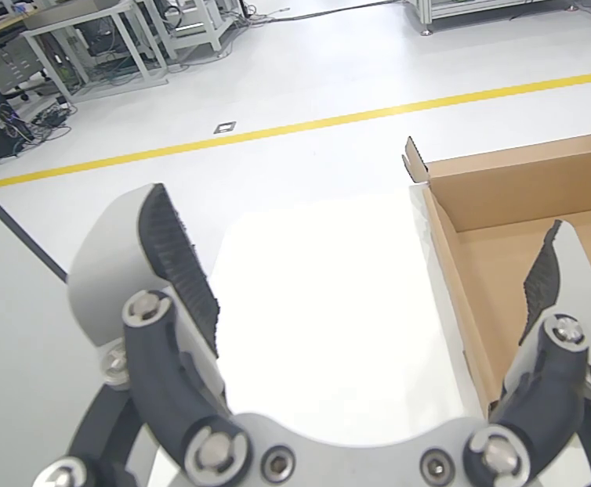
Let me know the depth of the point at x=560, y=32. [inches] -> About 83.2 in.
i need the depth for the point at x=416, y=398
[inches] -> About 11.6 in.
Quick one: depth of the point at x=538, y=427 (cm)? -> About 6.2 cm.
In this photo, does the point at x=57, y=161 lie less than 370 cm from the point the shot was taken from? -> Yep.
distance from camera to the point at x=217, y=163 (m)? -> About 2.080 m.
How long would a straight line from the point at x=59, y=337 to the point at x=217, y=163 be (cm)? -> About 158.8 cm.
